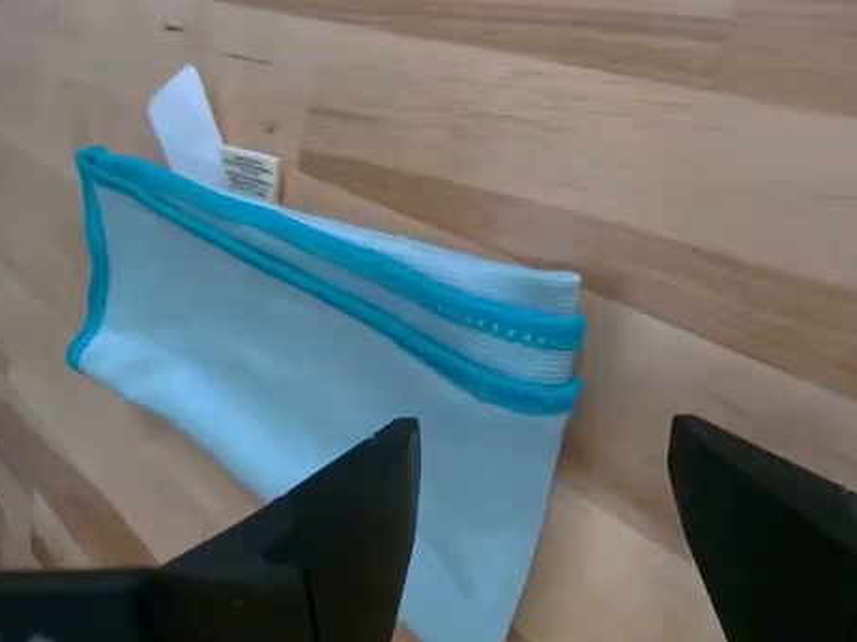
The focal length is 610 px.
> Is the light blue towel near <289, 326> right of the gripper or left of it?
left
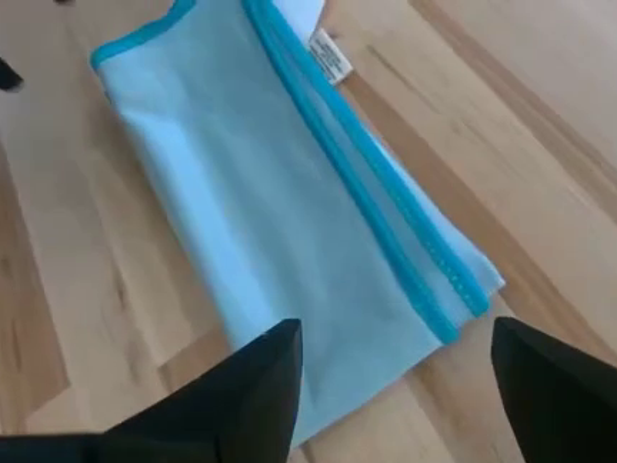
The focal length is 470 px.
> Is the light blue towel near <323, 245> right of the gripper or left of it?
left
